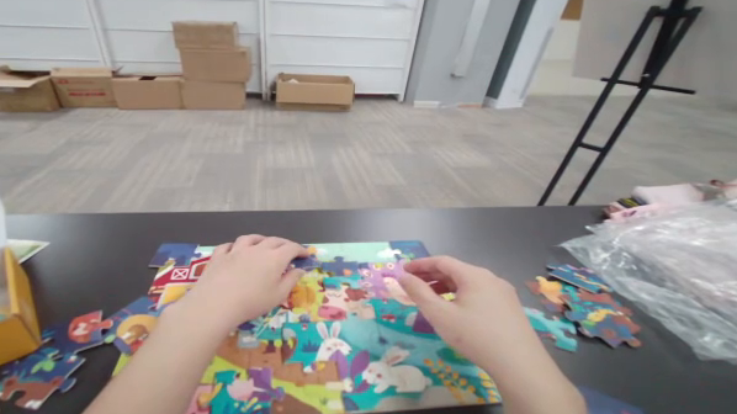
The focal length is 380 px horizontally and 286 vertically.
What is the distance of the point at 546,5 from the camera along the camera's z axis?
274.2cm

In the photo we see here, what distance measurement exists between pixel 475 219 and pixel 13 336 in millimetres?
1420

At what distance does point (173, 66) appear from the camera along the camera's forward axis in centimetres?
237.2

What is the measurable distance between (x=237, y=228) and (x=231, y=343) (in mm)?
1243

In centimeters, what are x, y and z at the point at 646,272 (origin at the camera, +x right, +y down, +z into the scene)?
(30.5, 9.2, 48.1)

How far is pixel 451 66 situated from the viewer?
9.404 ft

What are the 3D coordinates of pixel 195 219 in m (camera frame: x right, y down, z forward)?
(-0.678, 0.068, 1.439)

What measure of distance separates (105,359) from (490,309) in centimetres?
30.7

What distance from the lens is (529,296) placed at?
0.45 metres

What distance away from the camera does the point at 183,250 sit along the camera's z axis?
43.5cm

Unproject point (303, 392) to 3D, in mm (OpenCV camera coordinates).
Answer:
(-52, 185, 309)

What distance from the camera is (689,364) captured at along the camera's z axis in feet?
1.30

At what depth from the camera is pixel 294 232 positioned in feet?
5.31

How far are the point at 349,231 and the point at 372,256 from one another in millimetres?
1167

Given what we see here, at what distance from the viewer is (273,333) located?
0.35 meters

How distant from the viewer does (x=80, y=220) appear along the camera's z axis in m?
1.37
